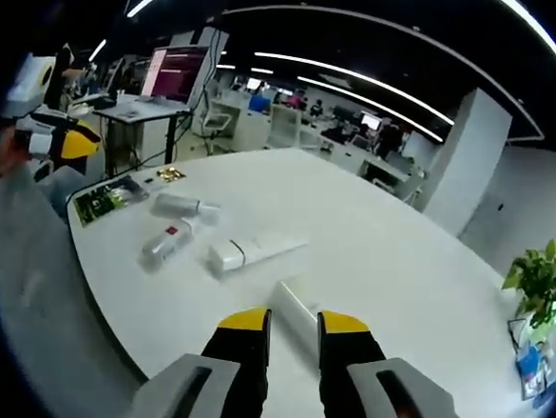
which is nearer, pixel <394, 170> or the tube @ <297, 314>
1: pixel <394, 170>
2: the tube @ <297, 314>
2
Find the distance between the bench @ <400, 266> and the camera.
1: 41.3 centimeters
2: 26.3 centimeters
3: 101.7 centimeters
4: 64.8 centimeters
1
distance from camera to pixel <297, 112>?
1: 374.1 centimeters
2: 89.3 centimeters
3: 43.7 centimeters
4: 182.8 centimeters
4
Please tell me the depth of pixel <228, 79> as seen from the camera.
1: 438.6 centimeters
2: 678.4 centimeters
1
Which is closer to the camera if you compare pixel <262, 188> and pixel <306, 154>?
1: pixel <262, 188>
2: pixel <306, 154>
1
Is the camera more than 37 centimeters away from pixel <258, 284>?
1: No
2: Yes
1
Report the depth value at pixel <203, 66>.
1: 31.7 centimeters
2: 51.9 centimeters
2
Distance, the tube @ <297, 314> to the bench @ <400, 266>?
1: 8.5 centimeters
2: 34.7 centimeters
3: 70.4 centimeters
4: 17.2 centimeters
2
